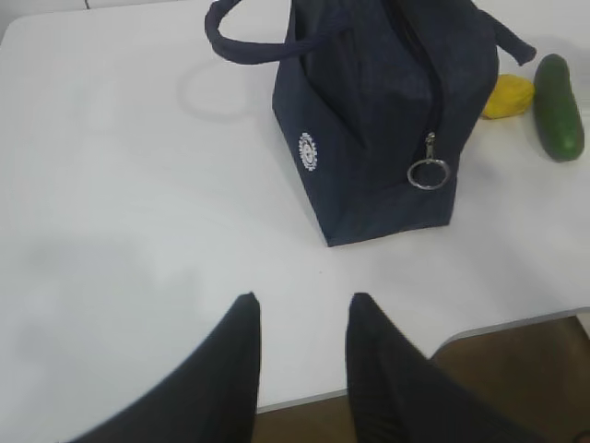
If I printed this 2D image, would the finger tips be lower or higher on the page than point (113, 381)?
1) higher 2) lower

1

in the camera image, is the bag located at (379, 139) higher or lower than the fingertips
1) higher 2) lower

1

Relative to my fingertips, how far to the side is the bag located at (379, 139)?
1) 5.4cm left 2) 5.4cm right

2

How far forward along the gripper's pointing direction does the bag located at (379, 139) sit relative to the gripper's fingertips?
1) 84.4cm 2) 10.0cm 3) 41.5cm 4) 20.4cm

4

